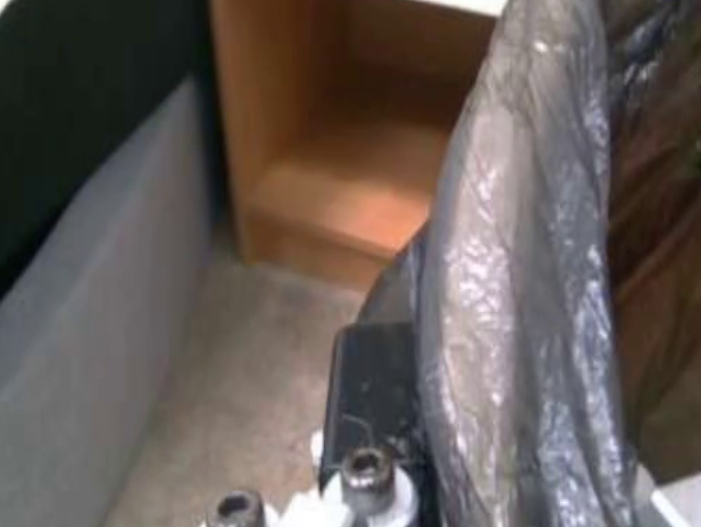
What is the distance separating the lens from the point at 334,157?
83.5cm

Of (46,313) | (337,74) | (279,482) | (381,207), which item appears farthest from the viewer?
(337,74)

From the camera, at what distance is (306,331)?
0.75 metres

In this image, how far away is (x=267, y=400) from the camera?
0.69 meters

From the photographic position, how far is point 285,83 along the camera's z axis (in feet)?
2.68

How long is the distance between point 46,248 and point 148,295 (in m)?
0.11

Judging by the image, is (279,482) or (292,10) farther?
(292,10)

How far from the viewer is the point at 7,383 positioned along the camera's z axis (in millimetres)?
465

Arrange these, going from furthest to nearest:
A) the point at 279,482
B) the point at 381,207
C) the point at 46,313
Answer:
the point at 381,207
the point at 279,482
the point at 46,313

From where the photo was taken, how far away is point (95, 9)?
55.8 centimetres

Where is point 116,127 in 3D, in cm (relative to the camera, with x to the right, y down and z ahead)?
(-20.5, -9.0, 62.3)

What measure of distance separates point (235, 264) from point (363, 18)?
330mm

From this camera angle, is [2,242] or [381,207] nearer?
[2,242]

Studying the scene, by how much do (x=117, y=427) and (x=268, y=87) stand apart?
0.34 meters

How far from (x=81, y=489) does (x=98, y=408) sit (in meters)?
0.05

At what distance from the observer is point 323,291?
788 mm

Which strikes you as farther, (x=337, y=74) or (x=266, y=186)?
(x=337, y=74)

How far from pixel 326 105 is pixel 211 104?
0.587 ft

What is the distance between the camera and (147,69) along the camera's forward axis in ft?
2.11

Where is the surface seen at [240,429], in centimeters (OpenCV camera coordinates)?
(-10.3, 11.9, 66.4)

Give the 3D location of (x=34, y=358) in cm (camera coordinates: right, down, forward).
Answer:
(-21.6, 4.9, 48.2)

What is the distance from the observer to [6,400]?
46.1 centimetres

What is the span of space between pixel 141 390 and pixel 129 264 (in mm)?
92
